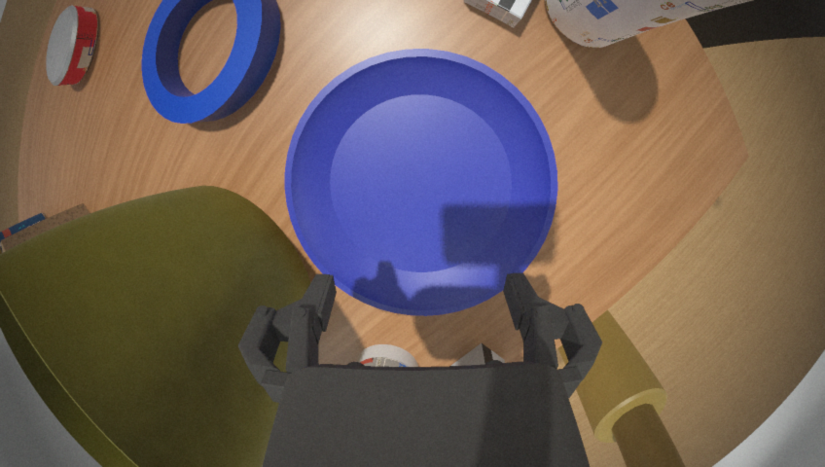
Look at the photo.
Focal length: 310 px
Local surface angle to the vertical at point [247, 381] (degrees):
2
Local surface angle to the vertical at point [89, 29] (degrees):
0
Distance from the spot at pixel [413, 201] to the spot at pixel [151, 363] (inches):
6
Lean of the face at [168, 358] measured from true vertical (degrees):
1
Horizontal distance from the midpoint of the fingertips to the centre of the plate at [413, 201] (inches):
1
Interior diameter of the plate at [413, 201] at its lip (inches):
6
